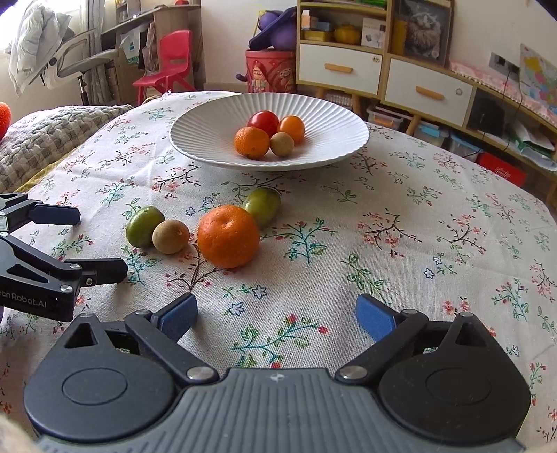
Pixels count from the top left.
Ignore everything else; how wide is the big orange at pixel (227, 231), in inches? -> about 1.5 inches
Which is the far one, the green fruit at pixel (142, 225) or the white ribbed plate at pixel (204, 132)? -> the white ribbed plate
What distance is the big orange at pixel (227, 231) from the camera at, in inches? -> about 6.0 inches
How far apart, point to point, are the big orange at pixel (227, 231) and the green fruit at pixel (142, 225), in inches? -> about 2.8 inches
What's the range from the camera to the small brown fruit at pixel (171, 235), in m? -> about 0.168 meters
